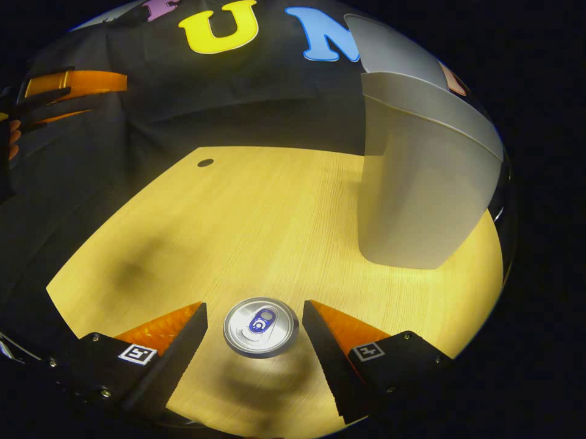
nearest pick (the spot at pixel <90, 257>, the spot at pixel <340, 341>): The spot at pixel <340, 341>
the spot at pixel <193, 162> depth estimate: 21 inches
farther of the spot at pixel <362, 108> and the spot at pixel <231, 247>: The spot at pixel <362, 108>
